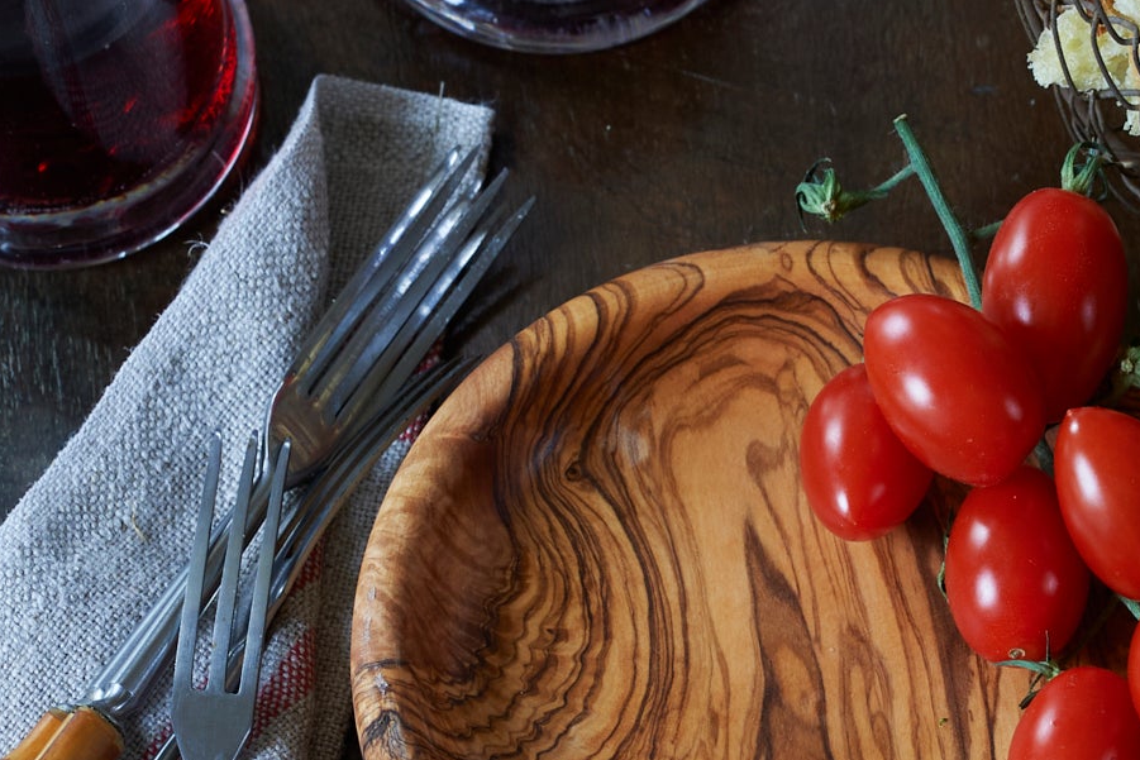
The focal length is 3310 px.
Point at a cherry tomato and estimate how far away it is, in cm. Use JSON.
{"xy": [1059, 291], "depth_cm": 56.1}
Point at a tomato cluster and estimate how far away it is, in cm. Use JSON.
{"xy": [1041, 516], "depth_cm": 56.0}
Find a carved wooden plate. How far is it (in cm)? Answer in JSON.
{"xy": [735, 715], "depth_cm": 57.4}
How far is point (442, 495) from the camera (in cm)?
57.4
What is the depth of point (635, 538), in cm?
59.1
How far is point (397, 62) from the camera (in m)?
0.643
